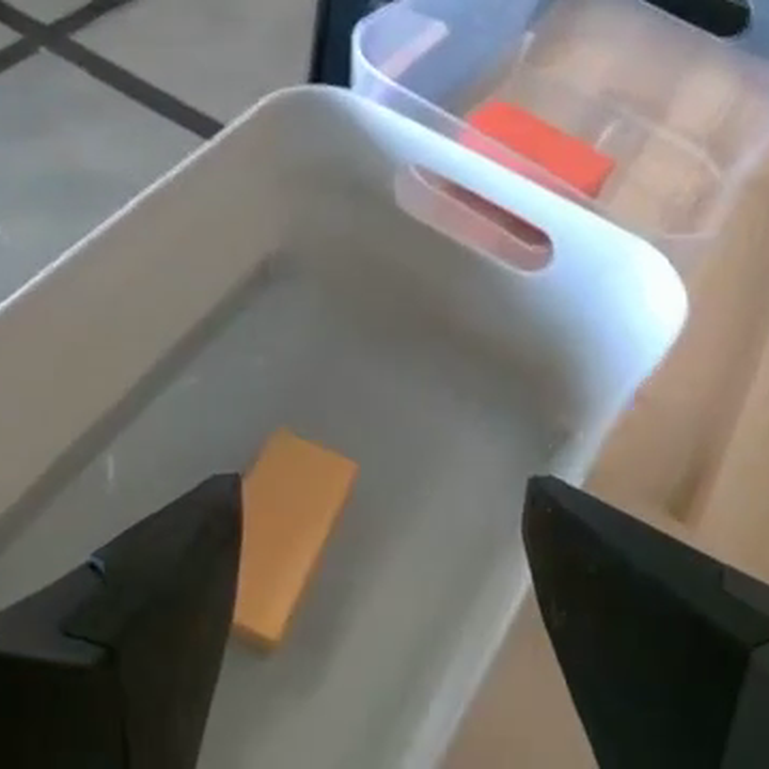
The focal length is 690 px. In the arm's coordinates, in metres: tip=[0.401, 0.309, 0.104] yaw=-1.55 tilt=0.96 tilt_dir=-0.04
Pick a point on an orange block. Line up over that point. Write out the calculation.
Orange block: at (562, 152)
Going straight down, the gripper lands at: (335, 674)
Offset right in the image ~ 0.093 m
Offset up in the image ~ 0.202 m
Image right, in the arm's axes = (cos(yaw), sin(yaw)) = (cos(-1.55), sin(-1.55)) = (0.021, -1.000)
Image up, in the arm's axes = (-sin(yaw), cos(yaw)) = (1.000, 0.021)
Move = offset right * image right + offset up * image up = 0.093 * (0.021, -1.000) + 0.202 * (1.000, 0.021) = (0.204, -0.089) m
Target = tip + move = (0.401, 0.309) + (0.204, -0.089) = (0.605, 0.220) m
Distance to move = sqrt(0.204**2 + (-0.089)**2) = 0.223 m
Lined up already (within 0.02 m)? 0.223 >= 0.02, so no
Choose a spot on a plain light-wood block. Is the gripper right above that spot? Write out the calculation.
Plain light-wood block: at (295, 488)
Going straight down, the gripper lands at: (335, 674)
Offset right in the image ~ -0.014 m
Offset up in the image ~ 0.051 m
Image right, in the arm's axes = (cos(yaw), sin(yaw)) = (cos(-1.55), sin(-1.55)) = (0.021, -1.000)
Image up, in the arm's axes = (-sin(yaw), cos(yaw)) = (1.000, 0.021)
Move = offset right * image right + offset up * image up = -0.014 * (0.021, -1.000) + 0.051 * (1.000, 0.021) = (0.051, 0.015) m
Target = tip + move = (0.401, 0.309) + (0.051, 0.015) = (0.452, 0.324) m
Distance to move = sqrt(0.051**2 + 0.015**2) = 0.053 m
Lined up (within 0.02 m)? 0.053 >= 0.02, so no
